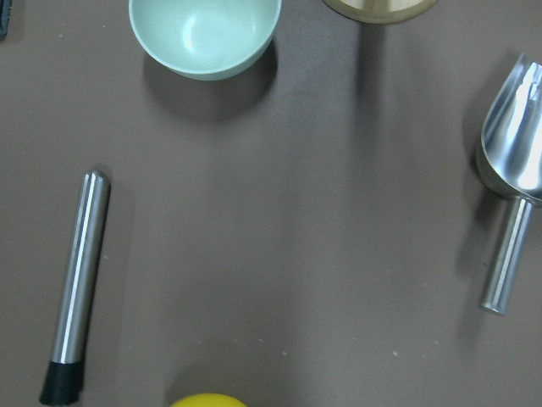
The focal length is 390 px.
[request] Give me the range from the camera to the spot at [94, 175]. (in cm) Leave out the unit.
[reply] 36.4
[request] please estimate depth for the spot at [111, 345]
(in cm) Leave out the unit.
[reply] 36.0
[request] How far from the camera would you say the spot at [364, 112] is? (in cm) Leave out the unit.
[reply] 37.3
